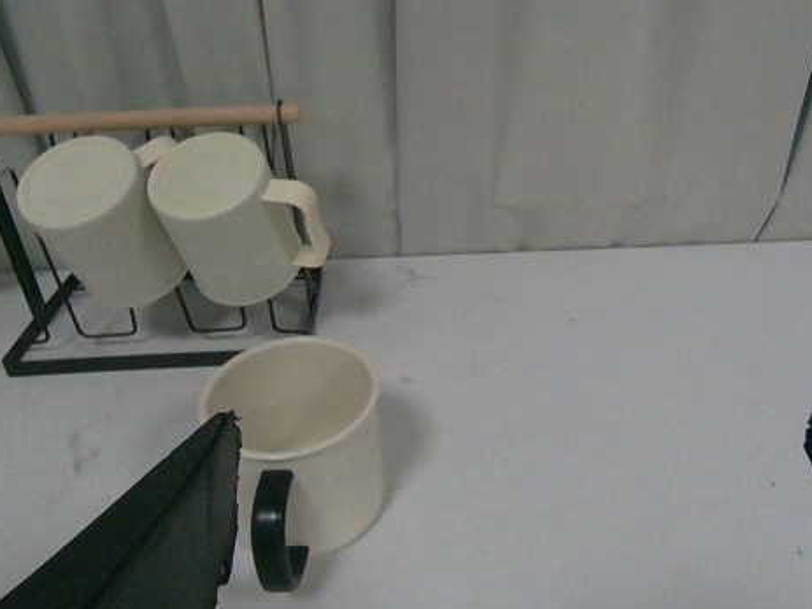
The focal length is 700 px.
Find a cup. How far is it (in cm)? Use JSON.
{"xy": [300, 395], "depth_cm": 43.2}
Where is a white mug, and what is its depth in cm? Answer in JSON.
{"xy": [81, 193], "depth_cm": 42.8}
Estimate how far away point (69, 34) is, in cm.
50.0
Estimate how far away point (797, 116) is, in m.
0.573
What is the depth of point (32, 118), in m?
0.490
